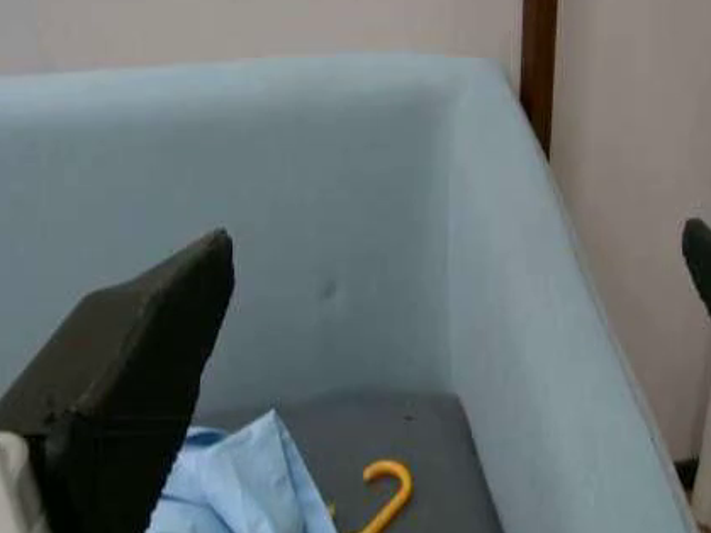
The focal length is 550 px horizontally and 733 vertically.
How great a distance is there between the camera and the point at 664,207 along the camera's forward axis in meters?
0.97

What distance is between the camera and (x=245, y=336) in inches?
32.49

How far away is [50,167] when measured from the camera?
0.76m

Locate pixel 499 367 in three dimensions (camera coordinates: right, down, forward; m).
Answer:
(0.161, 0.084, 0.603)

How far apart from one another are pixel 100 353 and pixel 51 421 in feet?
0.04

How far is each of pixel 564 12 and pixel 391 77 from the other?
309 mm

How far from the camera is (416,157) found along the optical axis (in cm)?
78.7

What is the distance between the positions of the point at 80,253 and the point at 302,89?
13.52 inches

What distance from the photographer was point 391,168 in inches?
31.02

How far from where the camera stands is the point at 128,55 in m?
0.85

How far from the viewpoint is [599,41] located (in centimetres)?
86.6

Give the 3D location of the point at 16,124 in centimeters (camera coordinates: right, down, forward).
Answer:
(-43.4, -13.7, 75.6)

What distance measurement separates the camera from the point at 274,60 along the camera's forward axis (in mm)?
796

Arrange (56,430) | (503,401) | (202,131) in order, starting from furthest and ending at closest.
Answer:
1. (202,131)
2. (503,401)
3. (56,430)

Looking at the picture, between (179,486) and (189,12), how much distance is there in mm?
529

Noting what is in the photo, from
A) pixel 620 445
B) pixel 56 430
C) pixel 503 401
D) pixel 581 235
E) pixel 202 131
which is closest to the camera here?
pixel 56 430

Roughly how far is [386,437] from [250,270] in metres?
0.26

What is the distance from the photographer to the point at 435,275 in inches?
32.45

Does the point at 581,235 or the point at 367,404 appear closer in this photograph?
the point at 367,404

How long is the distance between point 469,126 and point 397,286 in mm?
207

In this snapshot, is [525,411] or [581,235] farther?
[581,235]

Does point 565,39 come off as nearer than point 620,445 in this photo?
No

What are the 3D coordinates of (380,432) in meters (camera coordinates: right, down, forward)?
(0.036, 0.164, 0.740)
